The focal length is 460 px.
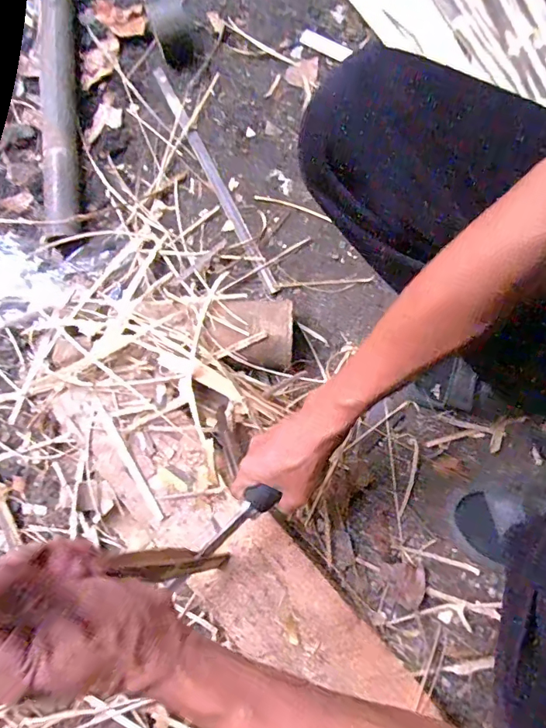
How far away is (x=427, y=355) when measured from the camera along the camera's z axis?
1.014 feet

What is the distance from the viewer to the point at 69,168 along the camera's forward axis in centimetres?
62.7

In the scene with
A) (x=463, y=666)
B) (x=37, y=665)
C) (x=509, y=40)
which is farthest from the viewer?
(x=509, y=40)

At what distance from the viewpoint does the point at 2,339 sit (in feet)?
1.996

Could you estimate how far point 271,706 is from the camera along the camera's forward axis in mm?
257

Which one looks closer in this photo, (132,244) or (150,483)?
(150,483)

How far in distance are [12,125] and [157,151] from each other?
22.0 centimetres

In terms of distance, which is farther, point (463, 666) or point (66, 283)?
point (66, 283)

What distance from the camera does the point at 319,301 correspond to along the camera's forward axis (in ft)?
2.010

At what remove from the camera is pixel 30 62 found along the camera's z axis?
688 millimetres

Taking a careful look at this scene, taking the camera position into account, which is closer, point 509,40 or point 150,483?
point 150,483

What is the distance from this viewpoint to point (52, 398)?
1.813 ft

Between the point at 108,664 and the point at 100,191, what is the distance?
23.27 inches

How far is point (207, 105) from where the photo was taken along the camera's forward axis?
666mm

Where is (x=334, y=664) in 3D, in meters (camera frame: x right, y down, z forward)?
(0.067, 0.324, 0.499)

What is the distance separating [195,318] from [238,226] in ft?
0.561

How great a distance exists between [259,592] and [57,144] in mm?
623

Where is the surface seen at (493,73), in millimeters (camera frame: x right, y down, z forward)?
(298, -392, 611)

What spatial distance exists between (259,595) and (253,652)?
2.26 inches

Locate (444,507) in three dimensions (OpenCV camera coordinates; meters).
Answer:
(0.212, 0.177, 0.567)

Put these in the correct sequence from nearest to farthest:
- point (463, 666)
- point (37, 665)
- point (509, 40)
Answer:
1. point (37, 665)
2. point (463, 666)
3. point (509, 40)

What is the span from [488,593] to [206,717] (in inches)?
16.69

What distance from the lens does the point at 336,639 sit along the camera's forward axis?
0.502 metres
